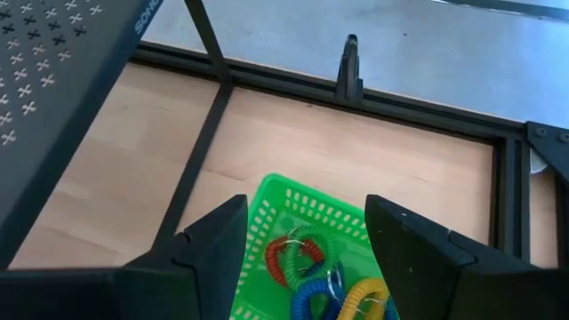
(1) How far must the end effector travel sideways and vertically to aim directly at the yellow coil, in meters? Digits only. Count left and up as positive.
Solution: [-0.054, -0.108]
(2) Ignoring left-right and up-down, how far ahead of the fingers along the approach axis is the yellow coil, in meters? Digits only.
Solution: 0.072
